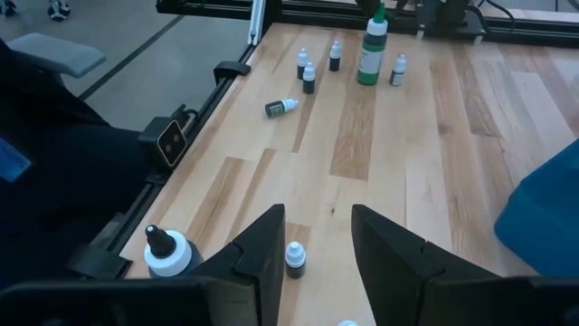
Is the point at (533, 110) in excess of 0.2 meters from the lens? Yes or no?
Answer:
yes
If I drew a straight line from the point at (96, 210) to the point at (144, 42), how long would it be, in metres?
Answer:
2.173
distance camera the point at (144, 42)
(Unit: metres)
Answer:
2.376
Measure how far the point at (533, 110) and the point at (170, 86) are from each other. (Unit: metres)
Answer:
1.951
